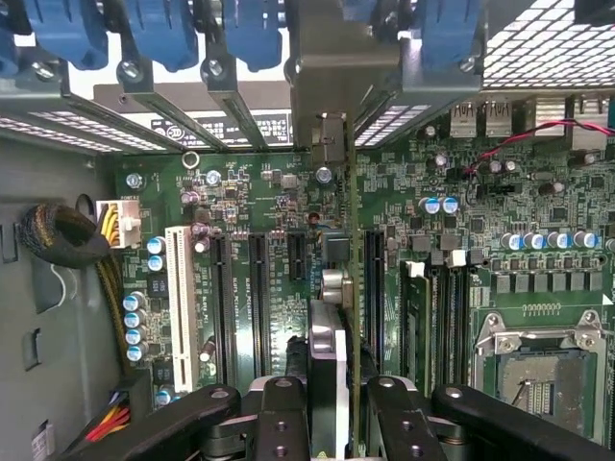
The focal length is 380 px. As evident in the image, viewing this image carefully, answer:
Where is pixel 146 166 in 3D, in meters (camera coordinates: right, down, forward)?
(-0.084, -0.036, 0.197)

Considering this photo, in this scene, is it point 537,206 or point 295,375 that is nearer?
point 295,375

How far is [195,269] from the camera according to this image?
0.659 ft

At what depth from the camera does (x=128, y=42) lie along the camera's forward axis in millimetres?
87

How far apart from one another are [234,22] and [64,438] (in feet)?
0.59

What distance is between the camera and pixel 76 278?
17.3 cm

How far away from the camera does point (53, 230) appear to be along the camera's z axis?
14.0 centimetres

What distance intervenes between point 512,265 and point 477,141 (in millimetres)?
71

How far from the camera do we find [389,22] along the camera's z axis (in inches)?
3.36

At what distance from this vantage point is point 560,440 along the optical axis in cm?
7.8

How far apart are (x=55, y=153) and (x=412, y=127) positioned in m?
0.15

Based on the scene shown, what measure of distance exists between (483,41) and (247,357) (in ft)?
0.59

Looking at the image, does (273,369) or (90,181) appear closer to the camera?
(90,181)

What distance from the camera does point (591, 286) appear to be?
7.97 inches

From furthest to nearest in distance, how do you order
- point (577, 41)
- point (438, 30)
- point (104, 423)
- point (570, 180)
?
point (570, 180) → point (104, 423) → point (577, 41) → point (438, 30)

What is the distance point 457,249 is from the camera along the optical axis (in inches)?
8.07

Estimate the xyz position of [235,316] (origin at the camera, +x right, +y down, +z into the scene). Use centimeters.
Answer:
(-3.8, 4.4, 20.4)

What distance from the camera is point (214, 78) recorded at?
91mm

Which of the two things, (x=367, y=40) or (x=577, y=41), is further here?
(x=577, y=41)

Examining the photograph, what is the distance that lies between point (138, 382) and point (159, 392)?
0.049 ft

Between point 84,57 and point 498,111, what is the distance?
0.18 meters

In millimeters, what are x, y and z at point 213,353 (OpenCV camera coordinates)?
(-51, 65, 205)

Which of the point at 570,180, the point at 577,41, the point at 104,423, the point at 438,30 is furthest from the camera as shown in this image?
the point at 570,180
